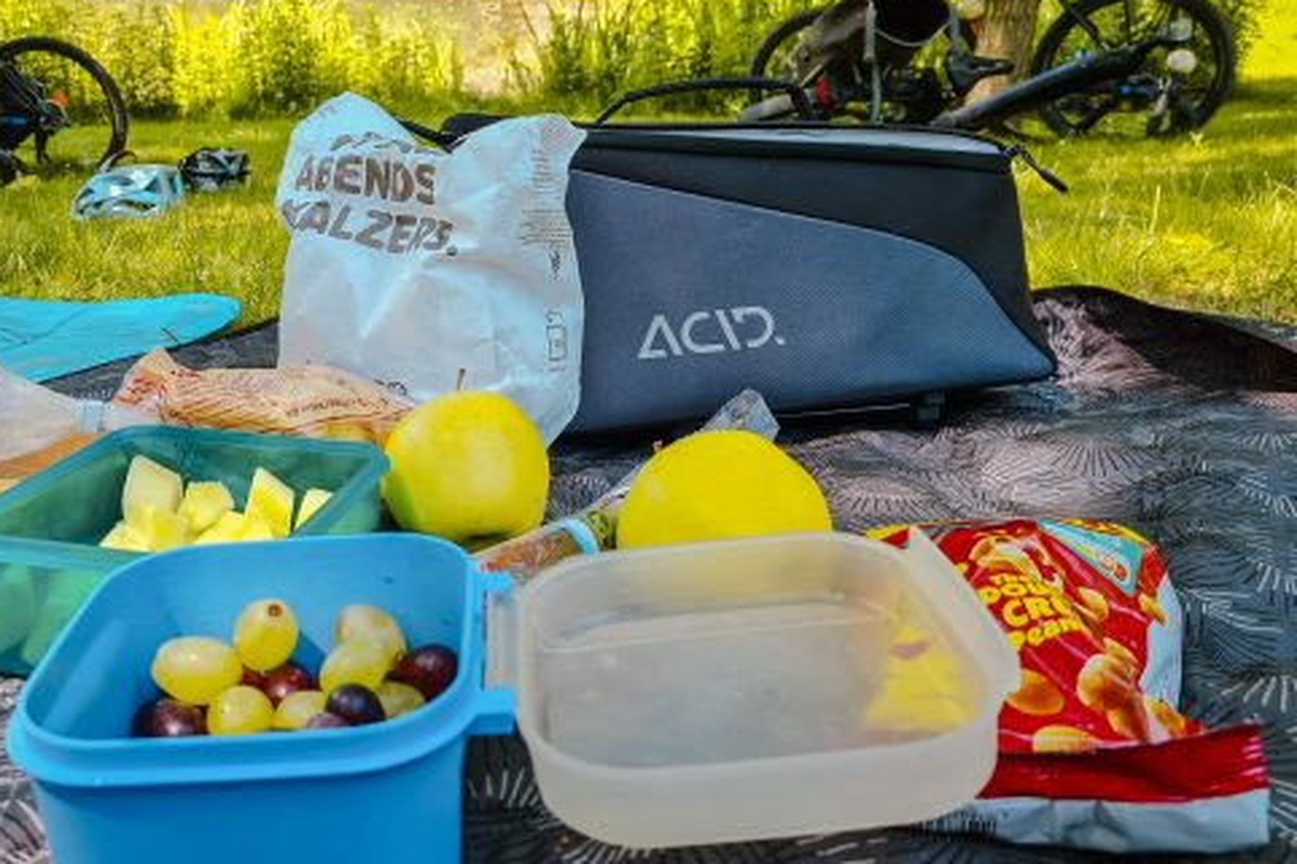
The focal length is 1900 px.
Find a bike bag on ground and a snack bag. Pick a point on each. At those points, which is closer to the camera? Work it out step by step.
Bike bag on ground: pixel (792, 270), depth ≈ 93.0 cm
Snack bag: pixel (1099, 698), depth ≈ 60.8 cm
Comparison: 60.8 < 93.0
Closer: snack bag
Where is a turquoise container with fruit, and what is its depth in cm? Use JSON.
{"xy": [92, 507], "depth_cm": 74.2}
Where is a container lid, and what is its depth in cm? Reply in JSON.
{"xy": [754, 690], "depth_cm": 55.7}
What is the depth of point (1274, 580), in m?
0.746
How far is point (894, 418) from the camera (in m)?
0.964
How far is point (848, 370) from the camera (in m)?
0.929
